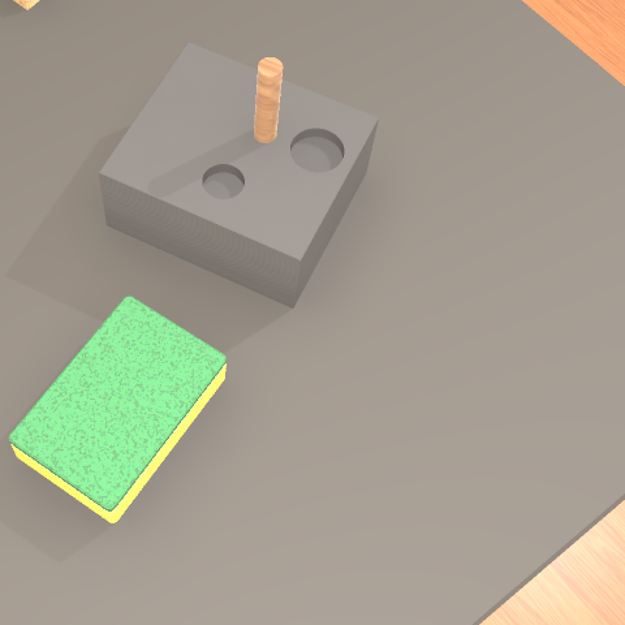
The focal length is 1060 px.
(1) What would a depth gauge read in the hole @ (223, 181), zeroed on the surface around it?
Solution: About 0.8 centimetres
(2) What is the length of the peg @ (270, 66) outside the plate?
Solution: About 5.3 centimetres
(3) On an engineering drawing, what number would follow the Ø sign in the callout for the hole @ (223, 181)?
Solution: About 2.2 centimetres
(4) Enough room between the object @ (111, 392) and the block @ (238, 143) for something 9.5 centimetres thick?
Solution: Nope
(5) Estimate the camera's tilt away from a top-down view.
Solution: About 28°
